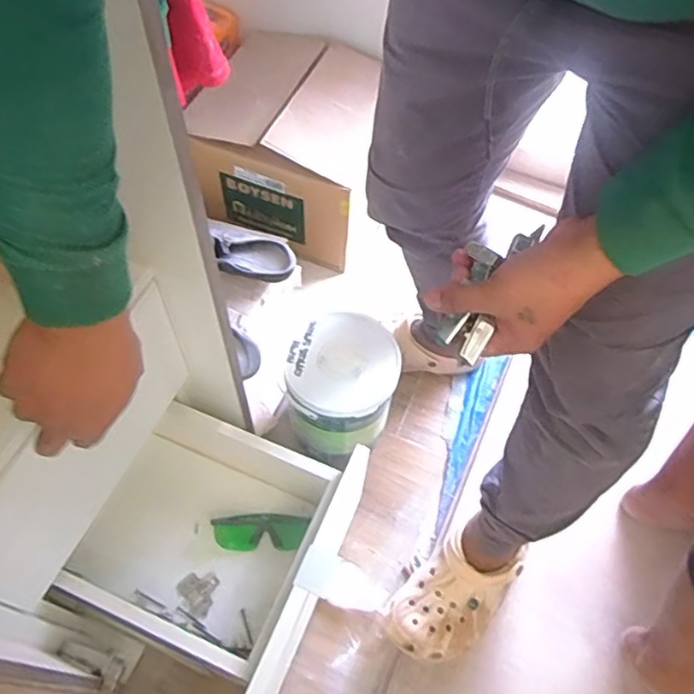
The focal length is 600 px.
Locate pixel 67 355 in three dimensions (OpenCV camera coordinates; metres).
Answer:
(-0.191, 0.006, 0.406)

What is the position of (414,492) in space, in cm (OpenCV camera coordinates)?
(11.3, 24.6, 100.6)

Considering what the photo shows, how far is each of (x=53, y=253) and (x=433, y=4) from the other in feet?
1.31

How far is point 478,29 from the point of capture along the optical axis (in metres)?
0.51

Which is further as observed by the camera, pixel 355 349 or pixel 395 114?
pixel 355 349

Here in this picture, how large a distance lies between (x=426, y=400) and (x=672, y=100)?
74.6cm

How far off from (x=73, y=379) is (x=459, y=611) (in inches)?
25.24

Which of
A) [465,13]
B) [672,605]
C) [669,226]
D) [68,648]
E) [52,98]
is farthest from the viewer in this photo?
[68,648]

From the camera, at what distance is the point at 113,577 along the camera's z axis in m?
0.82

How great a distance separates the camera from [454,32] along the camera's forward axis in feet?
1.72

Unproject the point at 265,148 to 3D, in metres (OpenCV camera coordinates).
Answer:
(-0.144, -0.351, 1.050)

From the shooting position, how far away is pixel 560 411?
21.07 inches

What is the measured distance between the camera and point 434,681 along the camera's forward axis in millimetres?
826

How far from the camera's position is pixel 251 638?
2.682 feet

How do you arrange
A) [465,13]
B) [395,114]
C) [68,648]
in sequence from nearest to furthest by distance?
[465,13] → [395,114] → [68,648]

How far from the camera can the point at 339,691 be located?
2.779 ft

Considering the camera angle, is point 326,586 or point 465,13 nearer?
point 465,13

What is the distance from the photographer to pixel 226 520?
85.4 centimetres

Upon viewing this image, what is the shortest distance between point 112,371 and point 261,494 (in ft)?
1.86

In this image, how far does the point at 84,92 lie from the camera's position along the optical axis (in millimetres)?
292

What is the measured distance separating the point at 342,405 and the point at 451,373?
335mm

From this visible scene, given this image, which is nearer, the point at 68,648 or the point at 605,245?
the point at 605,245

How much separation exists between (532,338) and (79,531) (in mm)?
580
